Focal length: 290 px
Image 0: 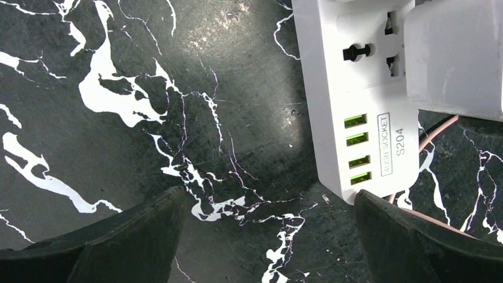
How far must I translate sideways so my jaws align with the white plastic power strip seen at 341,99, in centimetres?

right: 3 cm

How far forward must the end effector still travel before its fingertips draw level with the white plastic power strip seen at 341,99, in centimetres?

3 cm

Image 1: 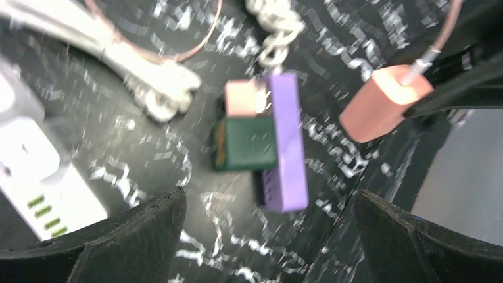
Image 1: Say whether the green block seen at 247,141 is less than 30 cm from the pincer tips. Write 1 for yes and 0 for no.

1

